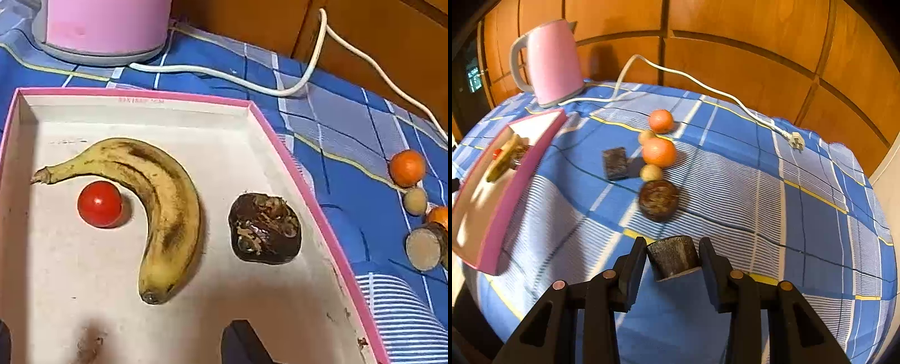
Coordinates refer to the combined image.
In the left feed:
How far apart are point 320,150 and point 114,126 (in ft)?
0.629

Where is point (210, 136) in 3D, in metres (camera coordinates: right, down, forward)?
(-0.010, -0.036, 0.317)

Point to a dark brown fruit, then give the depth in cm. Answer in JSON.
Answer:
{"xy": [264, 228], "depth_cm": 22.5}

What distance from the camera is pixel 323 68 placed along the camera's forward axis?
56.0 cm

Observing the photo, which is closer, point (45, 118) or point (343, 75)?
point (45, 118)

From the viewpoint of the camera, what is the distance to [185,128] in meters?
0.313

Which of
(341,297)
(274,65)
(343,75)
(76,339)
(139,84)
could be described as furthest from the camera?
(343,75)

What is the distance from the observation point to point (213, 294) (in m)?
0.208

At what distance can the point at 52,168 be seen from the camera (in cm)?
23.0

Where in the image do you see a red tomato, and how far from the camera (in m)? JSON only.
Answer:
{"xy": [100, 204], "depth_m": 0.204}

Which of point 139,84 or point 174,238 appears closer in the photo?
point 174,238

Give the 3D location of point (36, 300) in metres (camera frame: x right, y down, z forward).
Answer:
(-0.089, 0.057, 0.170)

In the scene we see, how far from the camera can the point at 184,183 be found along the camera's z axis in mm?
227

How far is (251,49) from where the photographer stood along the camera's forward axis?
507mm

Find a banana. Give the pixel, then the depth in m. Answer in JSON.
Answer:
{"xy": [163, 210], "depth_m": 0.210}

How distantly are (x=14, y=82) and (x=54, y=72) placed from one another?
0.046 metres

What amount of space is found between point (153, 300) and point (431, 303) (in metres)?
0.230

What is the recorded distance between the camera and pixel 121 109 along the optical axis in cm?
28.7

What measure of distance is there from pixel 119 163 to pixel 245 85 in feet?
0.703

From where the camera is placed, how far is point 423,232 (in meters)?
0.294
